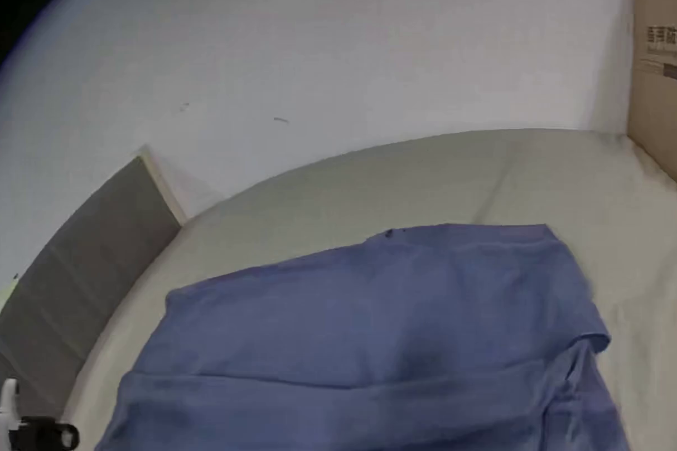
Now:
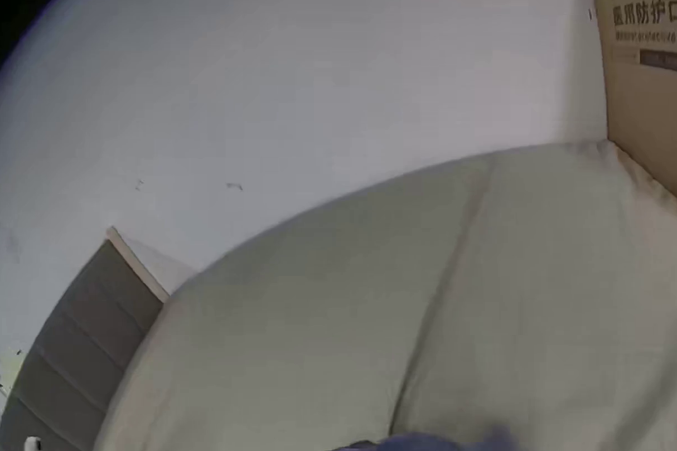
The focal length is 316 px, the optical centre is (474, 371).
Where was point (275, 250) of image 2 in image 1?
[315, 181]
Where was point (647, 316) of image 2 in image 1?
[644, 245]
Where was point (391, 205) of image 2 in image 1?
[432, 155]
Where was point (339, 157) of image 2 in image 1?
[386, 111]
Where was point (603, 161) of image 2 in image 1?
[620, 149]
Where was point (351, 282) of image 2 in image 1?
[399, 201]
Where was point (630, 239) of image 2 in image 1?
[634, 201]
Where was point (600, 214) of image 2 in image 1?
[612, 182]
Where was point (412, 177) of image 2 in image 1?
[450, 138]
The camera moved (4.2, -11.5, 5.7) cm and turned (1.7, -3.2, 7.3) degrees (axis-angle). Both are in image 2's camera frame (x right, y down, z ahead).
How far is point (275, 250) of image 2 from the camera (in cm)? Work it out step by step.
Same point in image 1: (315, 181)
Lens distortion: too large to triangulate
Estimated depth ≈ 56.3 cm
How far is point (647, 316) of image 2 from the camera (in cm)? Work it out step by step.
Same point in image 1: (644, 245)
Lens distortion: too large to triangulate
Estimated depth ≈ 25.5 cm
